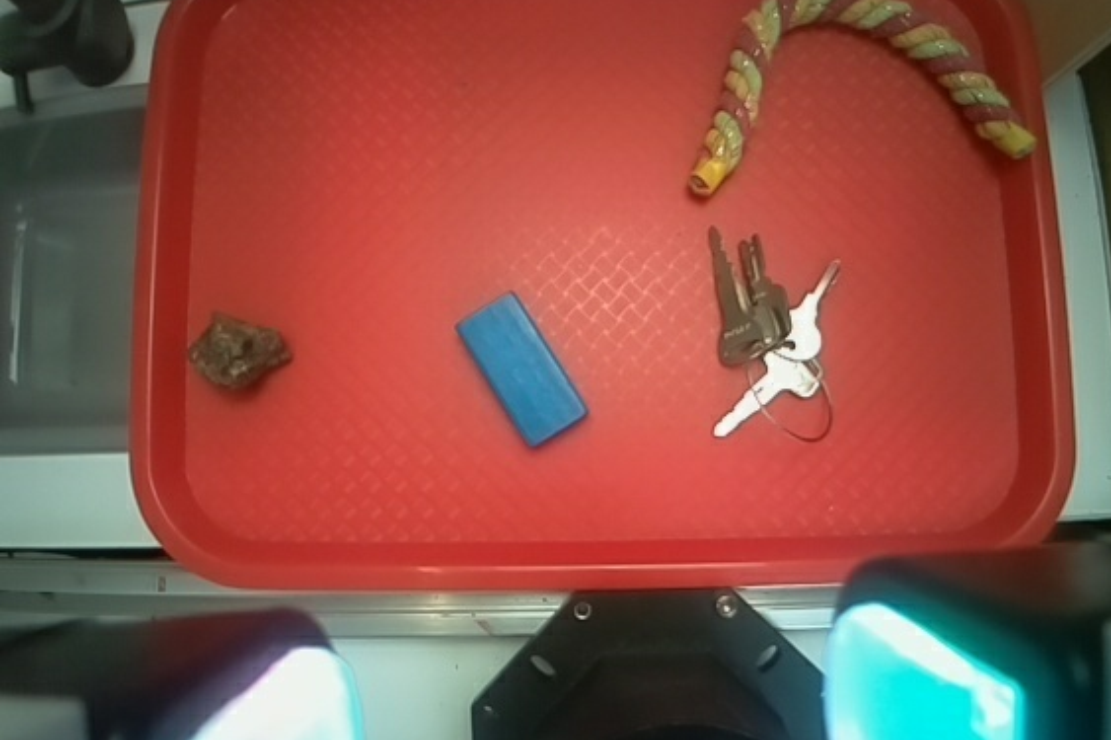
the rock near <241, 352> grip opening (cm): 3
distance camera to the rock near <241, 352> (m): 0.26
